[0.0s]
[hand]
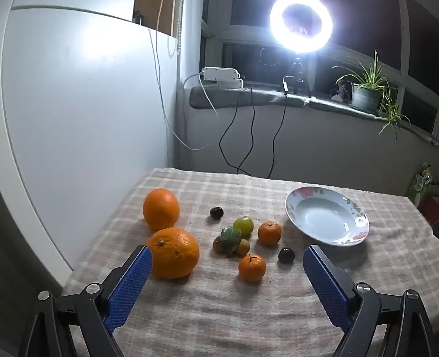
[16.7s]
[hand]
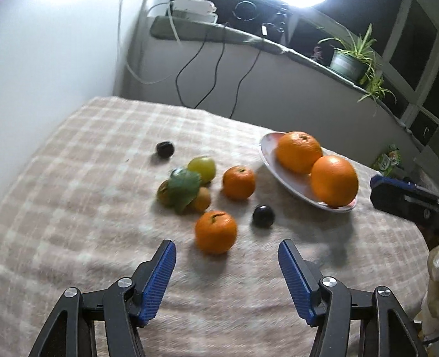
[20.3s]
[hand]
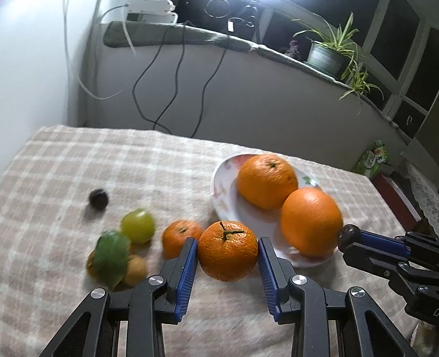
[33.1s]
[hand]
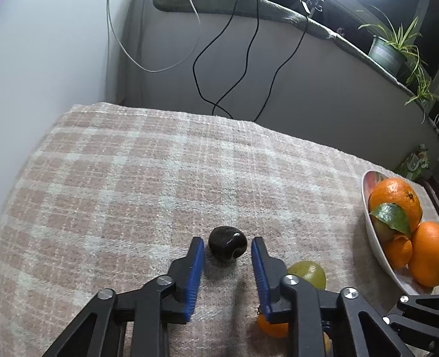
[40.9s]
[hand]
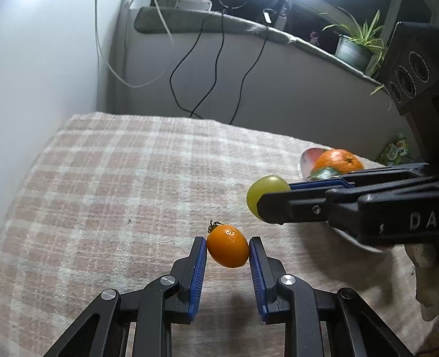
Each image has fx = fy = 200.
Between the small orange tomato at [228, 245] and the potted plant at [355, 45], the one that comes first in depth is the small orange tomato.
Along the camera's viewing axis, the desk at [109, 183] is 180 millimetres out.
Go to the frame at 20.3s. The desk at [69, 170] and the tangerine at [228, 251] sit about 236 millimetres from each other.
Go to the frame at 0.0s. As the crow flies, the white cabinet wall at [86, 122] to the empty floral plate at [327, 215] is 487 millimetres.
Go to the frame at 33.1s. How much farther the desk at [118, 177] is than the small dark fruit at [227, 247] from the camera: 32 millimetres.
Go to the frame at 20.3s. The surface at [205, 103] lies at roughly 573 millimetres from the camera.
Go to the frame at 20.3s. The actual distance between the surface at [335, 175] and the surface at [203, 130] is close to 423 millimetres.
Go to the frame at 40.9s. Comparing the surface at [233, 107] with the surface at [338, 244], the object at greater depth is the surface at [233, 107].
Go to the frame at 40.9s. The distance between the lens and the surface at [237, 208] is 196 millimetres.
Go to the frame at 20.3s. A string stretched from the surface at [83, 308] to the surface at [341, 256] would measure 284 millimetres.
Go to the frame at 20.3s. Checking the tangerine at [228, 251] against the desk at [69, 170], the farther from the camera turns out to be the desk.
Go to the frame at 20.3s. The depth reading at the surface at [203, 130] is 639 millimetres.
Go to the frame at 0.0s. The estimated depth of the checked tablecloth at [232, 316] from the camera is 195 millimetres.
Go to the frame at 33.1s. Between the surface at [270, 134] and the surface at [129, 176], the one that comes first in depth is the surface at [129, 176].
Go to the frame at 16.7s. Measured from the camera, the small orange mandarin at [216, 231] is 154 millimetres away.
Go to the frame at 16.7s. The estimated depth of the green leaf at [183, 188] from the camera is 190 millimetres.
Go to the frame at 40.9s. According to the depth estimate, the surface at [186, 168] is 222 millimetres from the camera.
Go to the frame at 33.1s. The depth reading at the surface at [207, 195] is 156 millimetres.
